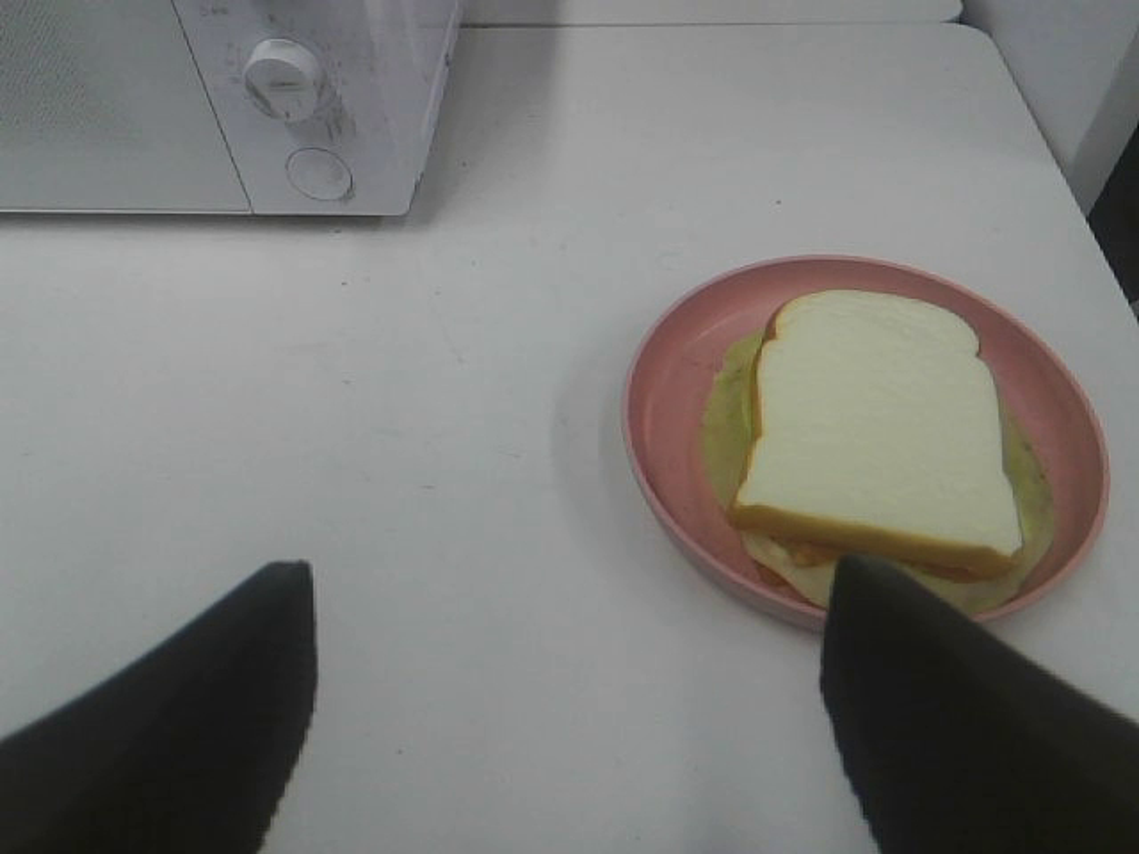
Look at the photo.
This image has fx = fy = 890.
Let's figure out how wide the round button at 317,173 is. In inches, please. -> 1.4 inches
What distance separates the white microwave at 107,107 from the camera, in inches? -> 18.6 inches
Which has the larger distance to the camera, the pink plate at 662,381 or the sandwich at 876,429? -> the pink plate
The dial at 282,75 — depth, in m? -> 0.435 meters
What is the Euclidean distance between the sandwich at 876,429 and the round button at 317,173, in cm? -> 32.9 centimeters
